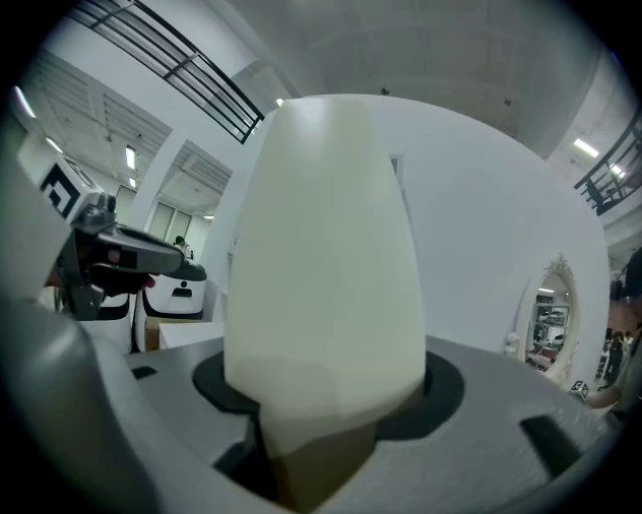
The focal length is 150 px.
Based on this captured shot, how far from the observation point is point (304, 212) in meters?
0.062

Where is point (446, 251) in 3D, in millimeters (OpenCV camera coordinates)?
(568, -22, 579)

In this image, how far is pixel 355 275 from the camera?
54 mm

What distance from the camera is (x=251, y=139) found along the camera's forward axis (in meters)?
2.018

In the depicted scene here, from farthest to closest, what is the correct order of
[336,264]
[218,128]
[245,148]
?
[245,148]
[218,128]
[336,264]

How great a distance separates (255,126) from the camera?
2.108 metres

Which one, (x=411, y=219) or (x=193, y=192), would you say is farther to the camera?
(x=193, y=192)

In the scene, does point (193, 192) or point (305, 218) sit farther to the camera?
point (193, 192)

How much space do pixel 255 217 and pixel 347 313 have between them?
0.174 ft

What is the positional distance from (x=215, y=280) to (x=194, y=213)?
244.62 inches

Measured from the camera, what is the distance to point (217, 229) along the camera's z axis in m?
1.594

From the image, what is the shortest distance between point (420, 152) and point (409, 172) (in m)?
0.183

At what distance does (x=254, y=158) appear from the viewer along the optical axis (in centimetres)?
167.1

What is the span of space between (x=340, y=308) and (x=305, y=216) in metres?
0.038

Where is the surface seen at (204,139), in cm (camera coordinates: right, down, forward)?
(-151.4, -150.4, 139.6)

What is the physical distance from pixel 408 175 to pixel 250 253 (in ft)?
3.197

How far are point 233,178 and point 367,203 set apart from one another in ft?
7.872

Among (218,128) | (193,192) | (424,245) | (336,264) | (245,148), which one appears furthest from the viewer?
(193,192)

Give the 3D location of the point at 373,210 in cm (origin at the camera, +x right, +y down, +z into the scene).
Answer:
(2.3, -2.1, 6.4)

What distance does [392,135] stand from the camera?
85.5 cm

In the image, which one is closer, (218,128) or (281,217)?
(281,217)

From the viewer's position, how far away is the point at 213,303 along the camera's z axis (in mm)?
1212

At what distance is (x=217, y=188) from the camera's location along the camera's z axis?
271.4 centimetres
